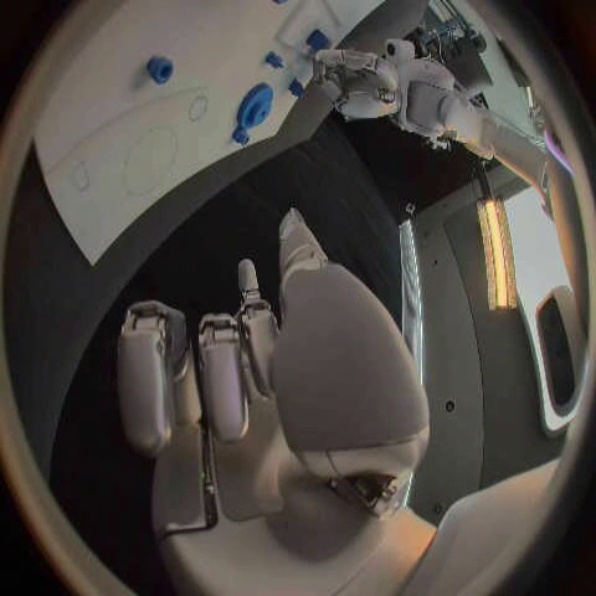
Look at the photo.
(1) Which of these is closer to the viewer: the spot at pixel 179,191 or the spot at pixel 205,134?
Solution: The spot at pixel 205,134
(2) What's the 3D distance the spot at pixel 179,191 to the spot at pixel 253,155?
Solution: 8.1 inches
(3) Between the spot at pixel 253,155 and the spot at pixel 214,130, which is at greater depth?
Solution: The spot at pixel 253,155
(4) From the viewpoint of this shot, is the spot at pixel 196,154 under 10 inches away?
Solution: Yes
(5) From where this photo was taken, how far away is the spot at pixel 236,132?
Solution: 7.4 inches
